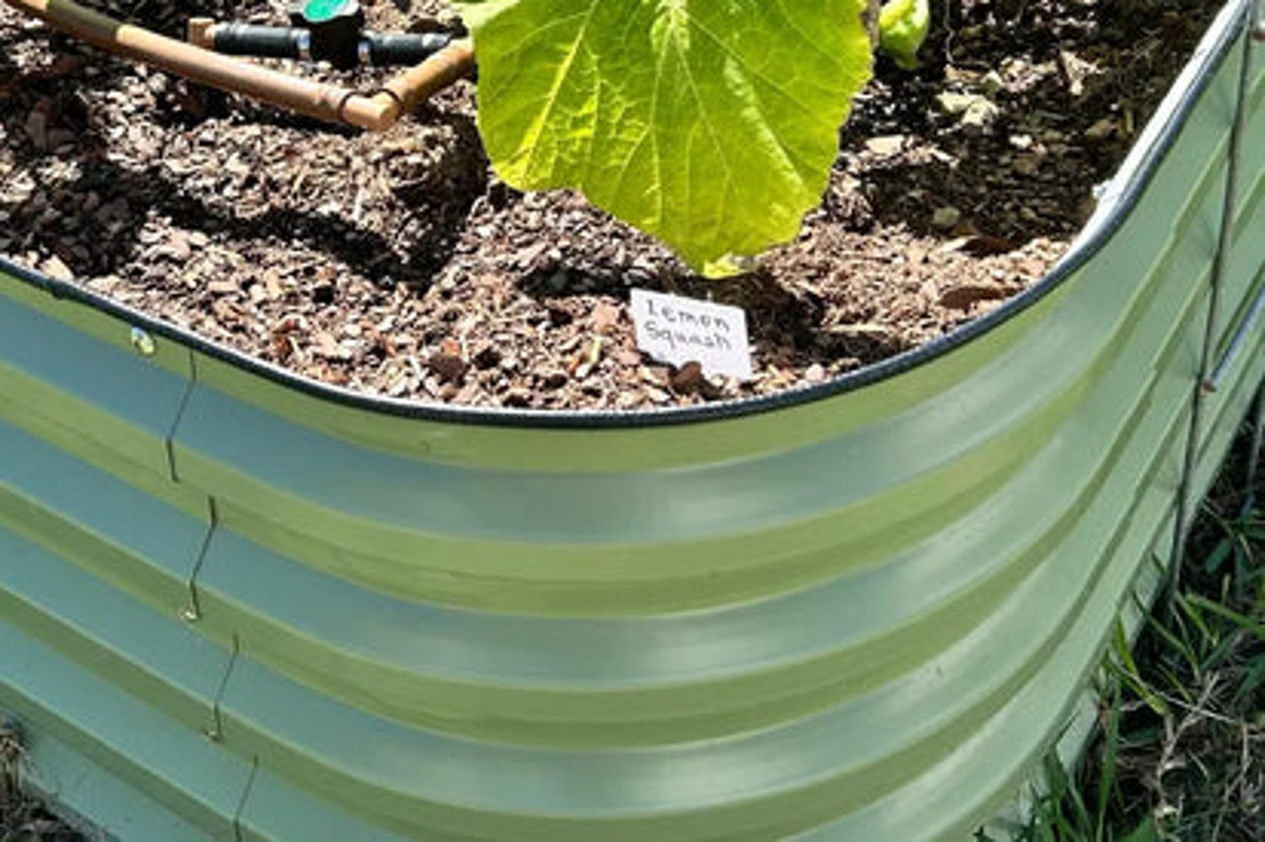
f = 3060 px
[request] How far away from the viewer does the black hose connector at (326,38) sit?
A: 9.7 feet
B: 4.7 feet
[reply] B
